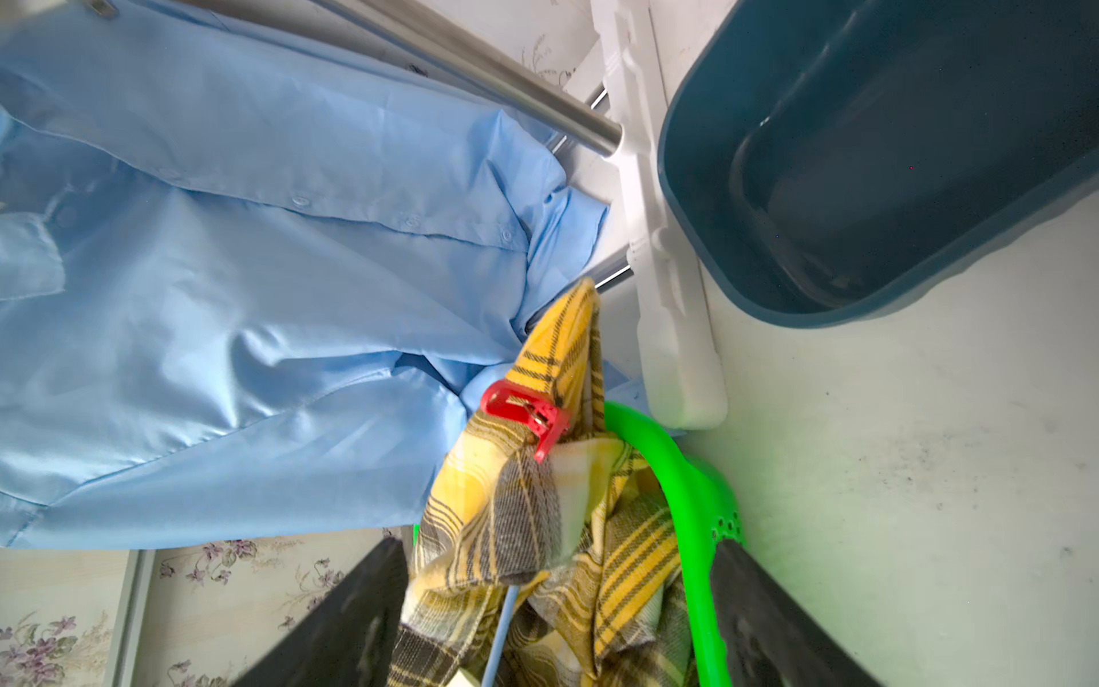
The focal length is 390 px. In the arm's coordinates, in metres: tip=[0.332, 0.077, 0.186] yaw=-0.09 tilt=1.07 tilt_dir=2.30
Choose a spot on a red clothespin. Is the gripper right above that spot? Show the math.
Red clothespin: pixel (527, 410)
Spot straight below the gripper: (834, 487)
Error right in the image ≈ -0.068 m
Error up in the image ≈ 0.035 m
Image right, in the arm's axes = (cos(yaw), sin(yaw)) = (cos(-0.09), sin(-0.09)) = (0.996, -0.090)
Image up, in the arm's axes = (-sin(yaw), cos(yaw)) = (0.090, 0.996)
Move = error right × image right + error up × image up = -0.068 × (0.996, -0.090) + 0.035 × (0.090, 0.996) = (-0.065, 0.041) m
Goal = tip + move = (0.332, 0.077) + (-0.065, 0.041) = (0.267, 0.118) m
Length of the move = √((-0.065)² + 0.041²) = 0.077 m
Lined up (within 0.02 m)? 0.077 ≥ 0.02, so no
